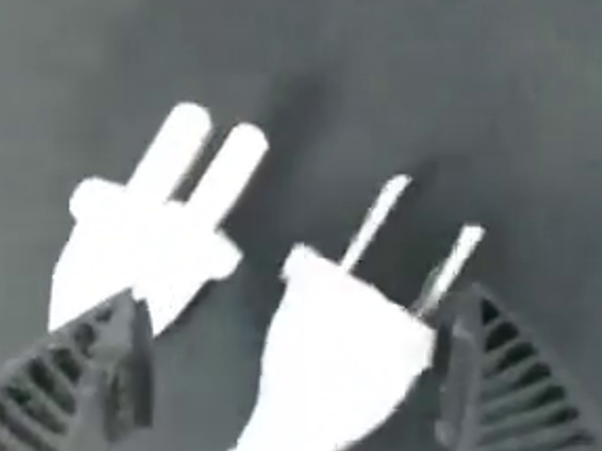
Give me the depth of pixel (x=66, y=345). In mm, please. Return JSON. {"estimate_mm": 110}
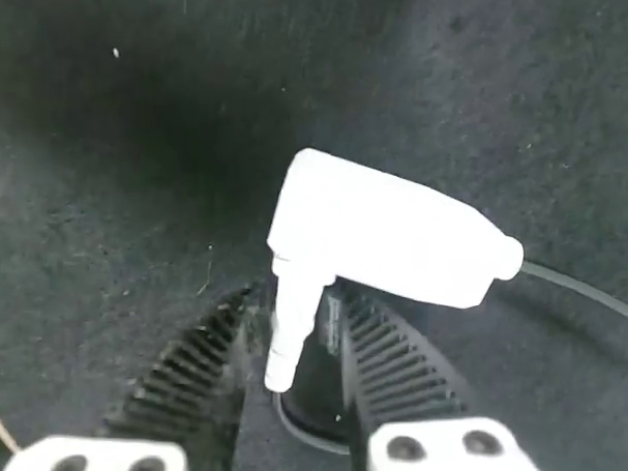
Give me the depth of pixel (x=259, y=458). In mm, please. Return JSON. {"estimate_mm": 147}
